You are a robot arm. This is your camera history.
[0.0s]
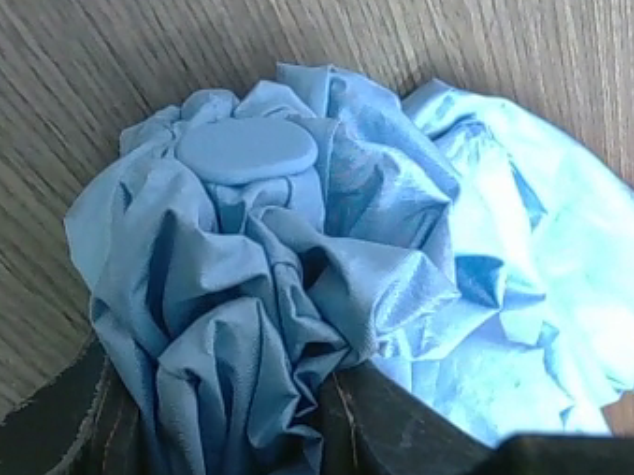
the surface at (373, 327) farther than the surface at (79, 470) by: 3.9 cm
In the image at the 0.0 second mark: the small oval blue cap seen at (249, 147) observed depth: 12.4 cm
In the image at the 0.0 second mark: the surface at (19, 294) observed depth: 14.2 cm
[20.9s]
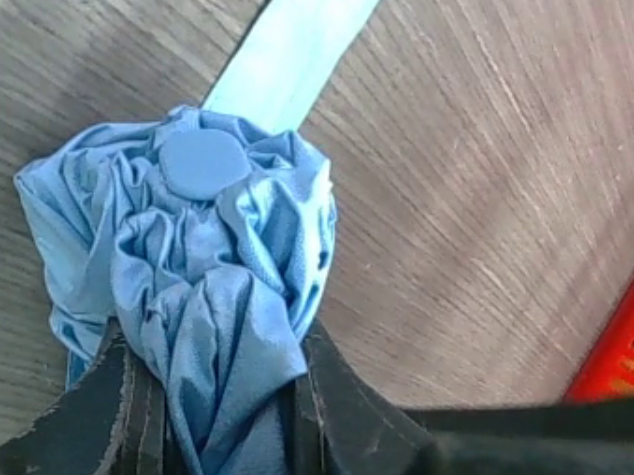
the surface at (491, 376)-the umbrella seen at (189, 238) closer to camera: The umbrella seen at (189, 238)
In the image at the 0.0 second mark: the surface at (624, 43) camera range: 23.3 cm
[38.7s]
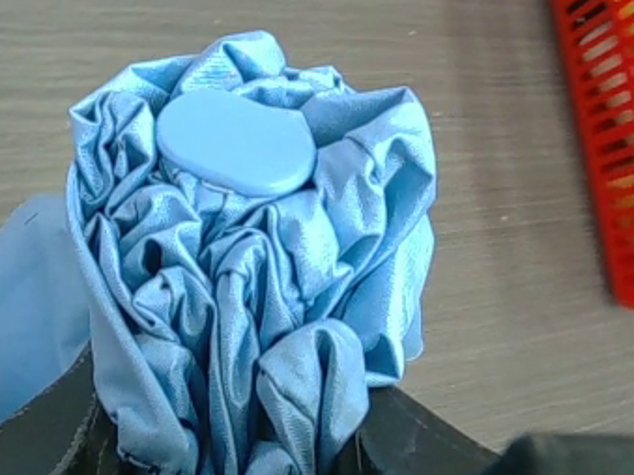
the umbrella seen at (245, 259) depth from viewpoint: 9.6 cm
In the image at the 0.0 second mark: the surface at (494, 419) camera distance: 20.6 cm
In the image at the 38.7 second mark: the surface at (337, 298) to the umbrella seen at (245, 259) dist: 1.4 cm
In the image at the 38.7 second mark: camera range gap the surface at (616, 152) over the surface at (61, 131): 15.8 cm
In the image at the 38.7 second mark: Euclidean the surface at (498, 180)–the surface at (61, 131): 31.7 cm
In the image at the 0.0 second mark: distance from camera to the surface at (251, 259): 11.1 cm
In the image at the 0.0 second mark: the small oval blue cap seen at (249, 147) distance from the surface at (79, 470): 6.3 cm
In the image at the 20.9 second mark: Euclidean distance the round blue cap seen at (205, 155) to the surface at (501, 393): 31.7 cm
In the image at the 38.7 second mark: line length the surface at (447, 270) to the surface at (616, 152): 16.6 cm
